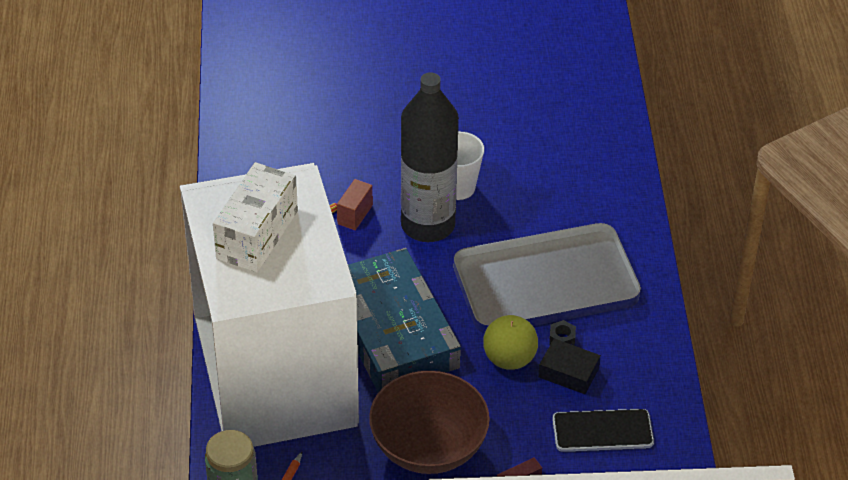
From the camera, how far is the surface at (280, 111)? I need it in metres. about 3.42 metres
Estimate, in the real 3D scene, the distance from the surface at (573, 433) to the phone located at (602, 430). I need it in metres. about 0.04 metres
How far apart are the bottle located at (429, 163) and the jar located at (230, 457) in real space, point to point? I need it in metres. about 0.58 metres
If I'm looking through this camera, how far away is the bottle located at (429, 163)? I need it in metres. about 3.09 metres
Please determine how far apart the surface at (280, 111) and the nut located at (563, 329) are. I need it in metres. about 0.67 metres
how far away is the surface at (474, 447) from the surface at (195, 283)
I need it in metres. about 0.49 metres
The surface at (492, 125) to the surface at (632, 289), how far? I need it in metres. about 0.43 metres
